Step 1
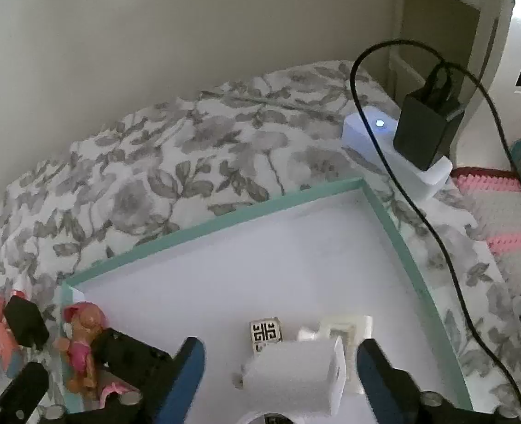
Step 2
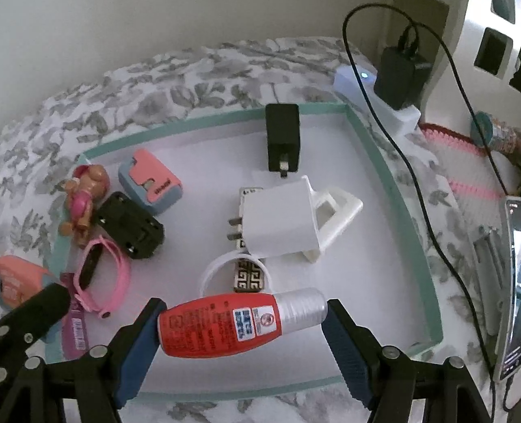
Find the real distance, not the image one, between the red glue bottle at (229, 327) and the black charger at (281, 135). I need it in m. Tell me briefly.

Close to 0.150 m.

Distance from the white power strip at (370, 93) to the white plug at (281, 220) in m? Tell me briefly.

Just about 0.213 m.

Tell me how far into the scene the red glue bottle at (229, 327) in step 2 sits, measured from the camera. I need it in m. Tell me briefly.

Depth: 0.092 m.

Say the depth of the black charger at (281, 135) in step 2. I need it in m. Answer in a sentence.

I'd say 0.194 m.

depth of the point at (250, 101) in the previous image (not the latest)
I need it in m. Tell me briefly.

0.364 m, roughly.

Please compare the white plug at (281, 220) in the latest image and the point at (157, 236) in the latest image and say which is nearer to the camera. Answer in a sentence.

It looks like the white plug at (281, 220) in the latest image is nearer.

